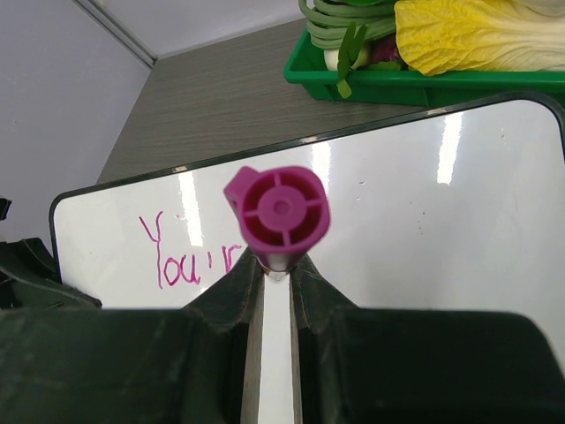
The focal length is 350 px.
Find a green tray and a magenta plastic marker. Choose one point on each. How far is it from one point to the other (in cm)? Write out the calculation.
Green tray: at (393, 87), depth ≈ 36.5 cm
Magenta plastic marker: at (279, 205), depth ≈ 6.0 cm
Difference in the image plane ≈ 17.5 cm
Depth difference = 36.5 - 6.0 = 30.5 cm
Total distance = sqrt(difference in the image plane^2 + depth difference^2) = sqrt(17.5^2 + 30.5^2) = 35.2 cm
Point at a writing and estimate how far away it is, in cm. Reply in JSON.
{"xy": [173, 269], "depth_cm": 28.4}
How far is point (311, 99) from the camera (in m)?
0.483
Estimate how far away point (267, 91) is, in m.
0.543
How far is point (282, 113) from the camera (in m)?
0.501
